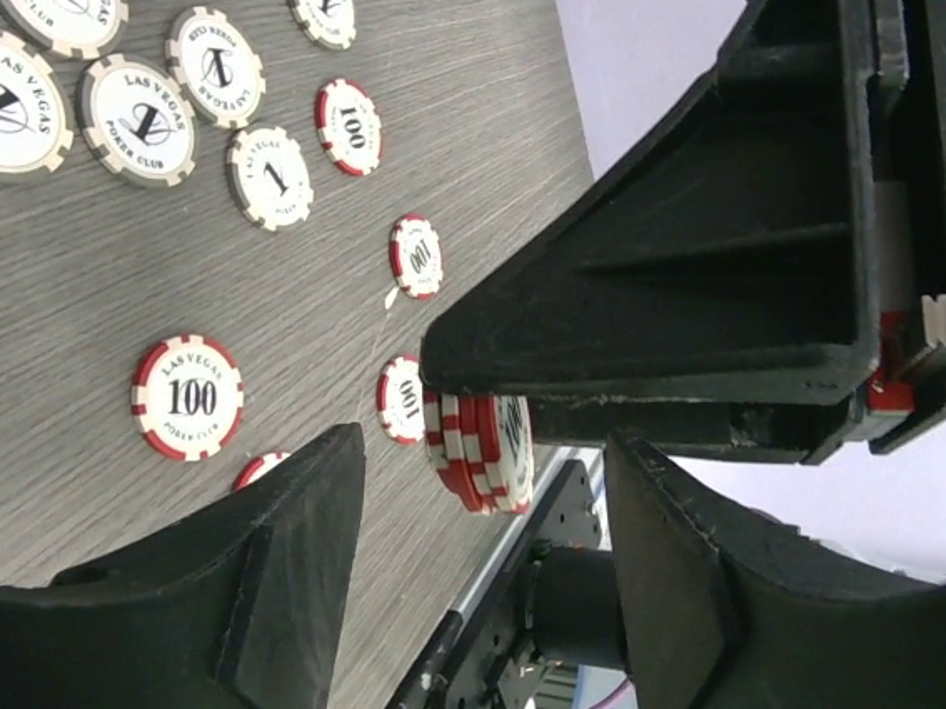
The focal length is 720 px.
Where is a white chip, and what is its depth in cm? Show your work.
Position in the image: (271, 182)
Edges: (252, 129), (284, 225)
Size in pixels = sqrt((284 - 252)**2 + (225 - 129)**2) = 101 px
Physical size ~ 3.5 cm
Distance = focal length * physical size / size in pixels = 720 * 3.5 / 101 = 25.0 cm
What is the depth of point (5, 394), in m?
0.18
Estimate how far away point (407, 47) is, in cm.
34.9
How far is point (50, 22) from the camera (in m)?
0.20
